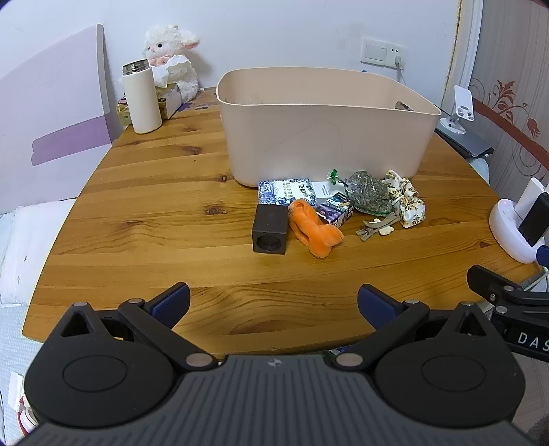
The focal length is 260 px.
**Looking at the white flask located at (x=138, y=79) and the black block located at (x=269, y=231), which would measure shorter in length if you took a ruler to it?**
black block

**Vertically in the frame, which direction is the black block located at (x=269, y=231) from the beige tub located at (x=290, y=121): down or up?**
down

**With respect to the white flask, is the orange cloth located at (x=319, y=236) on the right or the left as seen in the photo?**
right

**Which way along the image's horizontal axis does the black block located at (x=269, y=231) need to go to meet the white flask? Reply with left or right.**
left

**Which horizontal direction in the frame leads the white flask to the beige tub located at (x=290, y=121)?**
right

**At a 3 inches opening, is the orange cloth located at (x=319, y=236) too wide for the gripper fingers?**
No.

